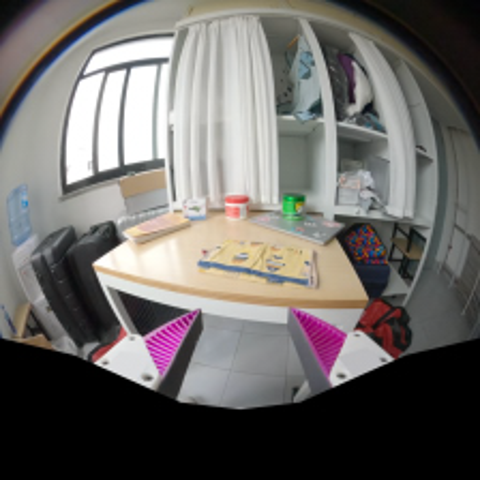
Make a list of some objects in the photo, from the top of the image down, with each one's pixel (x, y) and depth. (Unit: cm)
1. white curtain: [226, 140], 76.5 cm
2. cardboard box: [133, 185], 97.6 cm
3. green container: [292, 202], 65.9 cm
4. red and white jar: [236, 206], 72.6 cm
5. gray laptop: [318, 230], 57.8 cm
6. black suitcase: [99, 238], 79.6 cm
7. yellow folded cloth: [243, 260], 43.2 cm
8. black suitcase: [373, 277], 81.4 cm
9. black suitcase: [146, 316], 100.0 cm

